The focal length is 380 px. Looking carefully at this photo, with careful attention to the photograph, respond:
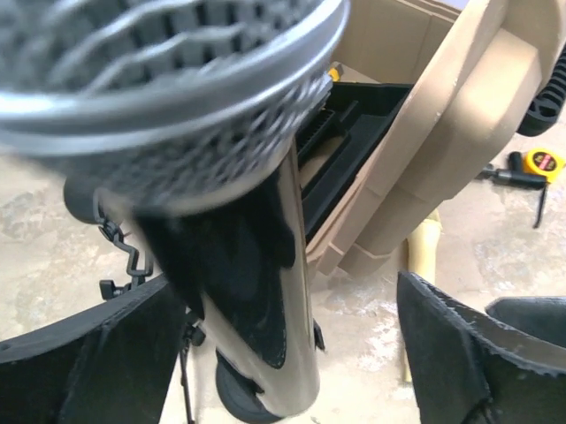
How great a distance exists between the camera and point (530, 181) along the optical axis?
1.840ft

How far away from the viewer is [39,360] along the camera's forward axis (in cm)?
6.9

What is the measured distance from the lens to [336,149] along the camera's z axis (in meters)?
0.54

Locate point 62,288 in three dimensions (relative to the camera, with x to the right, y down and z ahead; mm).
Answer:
(-284, 99, 512)

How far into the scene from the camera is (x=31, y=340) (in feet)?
0.27

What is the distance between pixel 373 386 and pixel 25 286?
46.0cm

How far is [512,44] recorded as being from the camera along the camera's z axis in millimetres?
147

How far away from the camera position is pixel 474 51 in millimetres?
129

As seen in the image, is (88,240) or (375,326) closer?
(375,326)

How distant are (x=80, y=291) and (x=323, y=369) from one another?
0.33 metres

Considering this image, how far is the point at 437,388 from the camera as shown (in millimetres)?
99

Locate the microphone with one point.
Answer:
[155,98]

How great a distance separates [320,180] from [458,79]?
39.0 cm

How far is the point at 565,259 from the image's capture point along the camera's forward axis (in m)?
0.51

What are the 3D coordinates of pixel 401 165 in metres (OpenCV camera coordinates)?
(0.050, -0.020, 0.157)

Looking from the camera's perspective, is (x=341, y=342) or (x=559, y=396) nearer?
(x=559, y=396)

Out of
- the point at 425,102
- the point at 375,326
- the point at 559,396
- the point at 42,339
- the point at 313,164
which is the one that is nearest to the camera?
the point at 559,396

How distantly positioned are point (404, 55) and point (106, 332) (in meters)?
0.63
